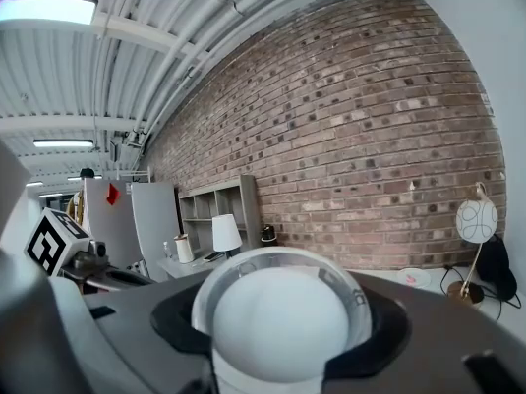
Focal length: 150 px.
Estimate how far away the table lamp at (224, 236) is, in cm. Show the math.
True size ≈ 13.5 cm
Edges: (213, 237), (239, 235)
Size in pixels = sqrt((239 - 213)^2 + (237 - 235)^2) = 26 px
Distance = focal length * true size / size in pixels = 150 * 13.5 / 26 = 77.9 cm
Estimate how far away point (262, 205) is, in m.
0.968
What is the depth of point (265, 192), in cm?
93.7
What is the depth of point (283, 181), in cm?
86.0
